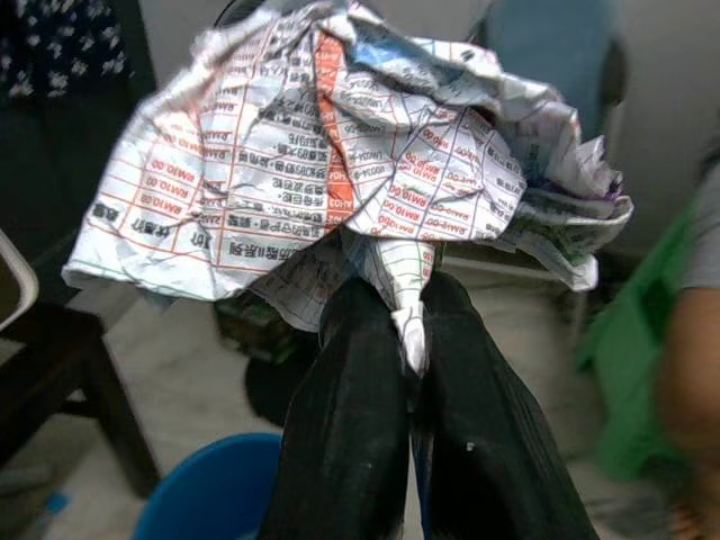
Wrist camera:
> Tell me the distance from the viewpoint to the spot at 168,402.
95cm
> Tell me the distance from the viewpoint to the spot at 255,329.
98cm
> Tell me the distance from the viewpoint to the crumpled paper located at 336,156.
9cm
